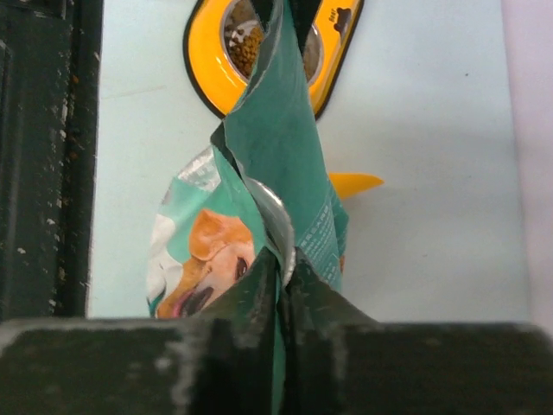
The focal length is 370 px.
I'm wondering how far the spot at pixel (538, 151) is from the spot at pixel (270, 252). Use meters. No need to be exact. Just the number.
0.72

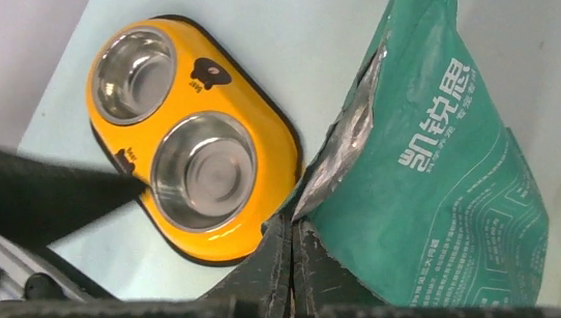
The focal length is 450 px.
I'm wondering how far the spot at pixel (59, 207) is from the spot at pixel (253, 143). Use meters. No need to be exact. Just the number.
0.31

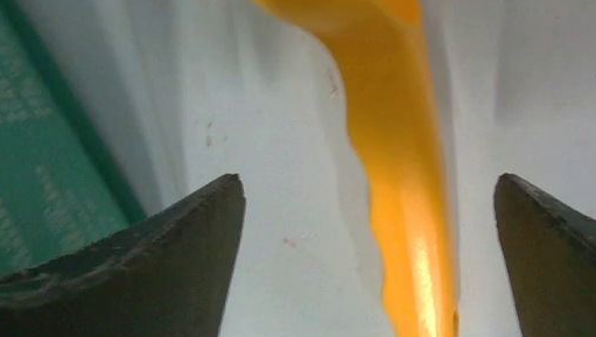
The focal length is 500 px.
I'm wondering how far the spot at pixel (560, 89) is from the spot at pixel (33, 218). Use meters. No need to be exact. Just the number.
0.15

